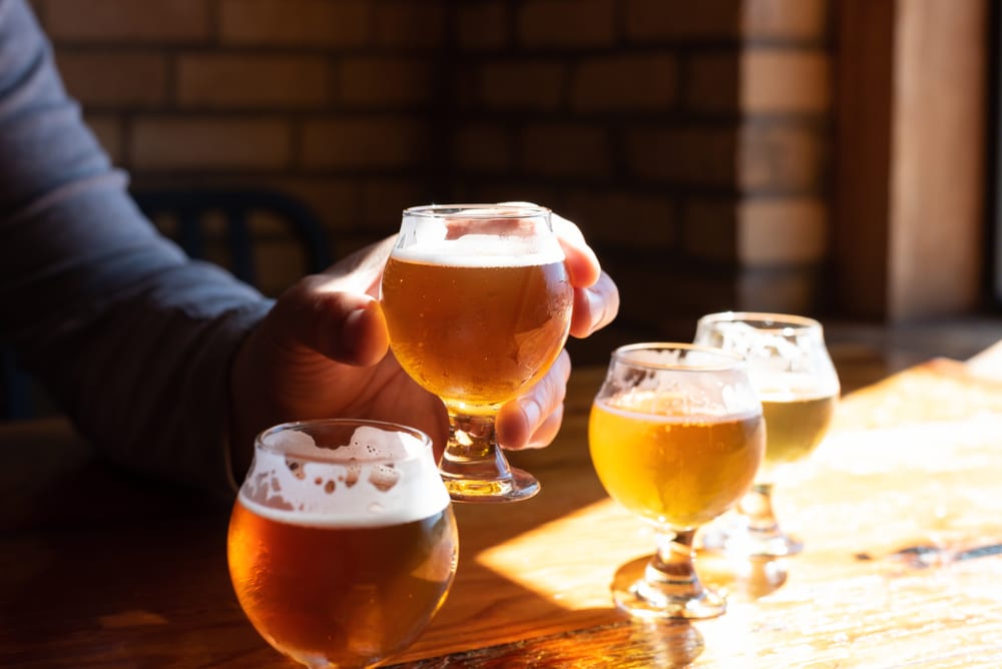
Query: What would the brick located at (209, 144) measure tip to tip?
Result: ~0.17 metres
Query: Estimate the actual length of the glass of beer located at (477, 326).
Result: ~0.13 metres
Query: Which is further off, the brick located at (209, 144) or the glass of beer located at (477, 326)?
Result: the brick
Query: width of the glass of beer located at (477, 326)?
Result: ~0.08 metres
